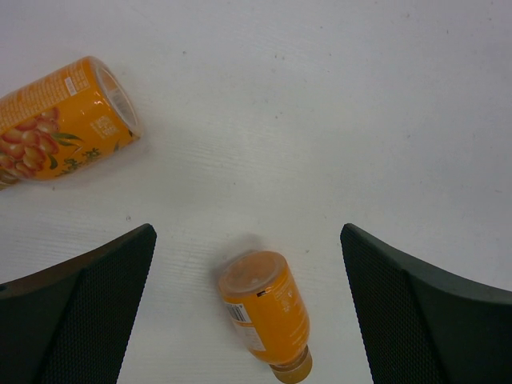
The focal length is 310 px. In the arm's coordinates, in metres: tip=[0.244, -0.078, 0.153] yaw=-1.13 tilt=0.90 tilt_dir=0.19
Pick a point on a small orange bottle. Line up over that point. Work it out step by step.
Small orange bottle: at (258, 290)
Going straight down, the gripper lands at: (203, 223)
Offset right in the image ≈ 0.035 m
Offset up in the image ≈ -0.046 m
Image right, in the arm's axes = (cos(yaw), sin(yaw)) = (cos(-1.13), sin(-1.13)) = (0.427, -0.904)
Image up, in the arm's axes = (-sin(yaw), cos(yaw)) = (0.904, 0.427)
Move = offset right * image right + offset up * image up = 0.035 * (0.427, -0.904) + (-0.046) * (0.904, 0.427) = (-0.027, -0.051) m
New position = tip + move = (0.244, -0.078) + (-0.027, -0.051) = (0.217, -0.129) m
Distance to move = sqrt((-0.027)^2 + (-0.051)^2) = 0.058 m
Already lined up (within 0.02 m)? 0.058 >= 0.02, so no
